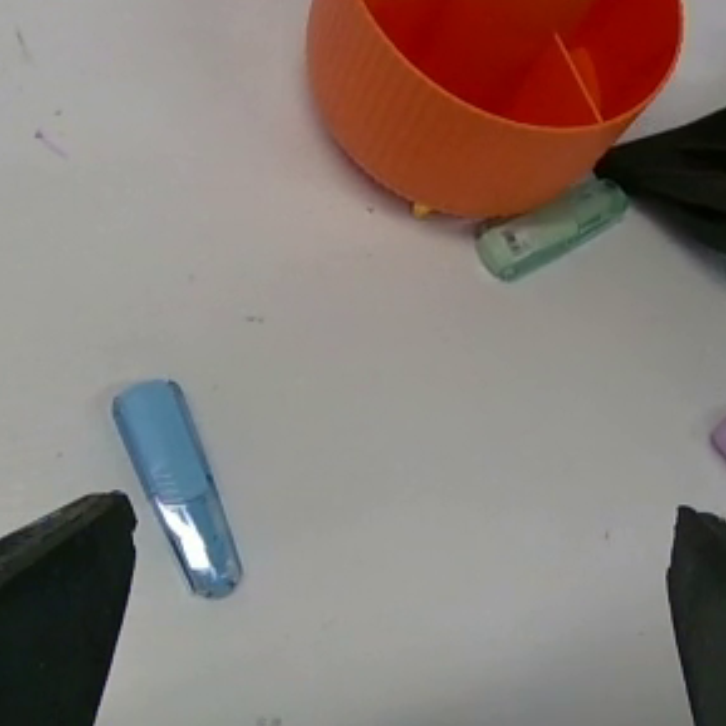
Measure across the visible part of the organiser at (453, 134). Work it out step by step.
Actual size ≈ 15.5 cm
Edge pixels: (310, 30), (682, 30)
Size in the image = 682 - 310 = 372 px
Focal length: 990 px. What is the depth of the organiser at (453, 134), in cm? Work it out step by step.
Distance from the camera = focal length × actual size / size in the image = 990 × 15.5 / 372 = 41.2 cm
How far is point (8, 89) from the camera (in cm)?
40.4
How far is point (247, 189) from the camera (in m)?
0.43
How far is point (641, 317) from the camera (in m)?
0.47
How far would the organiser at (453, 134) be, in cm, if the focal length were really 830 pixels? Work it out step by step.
Distance from the camera = focal length × actual size / size in the image = 830 × 15.5 / 372 = 34.6 cm
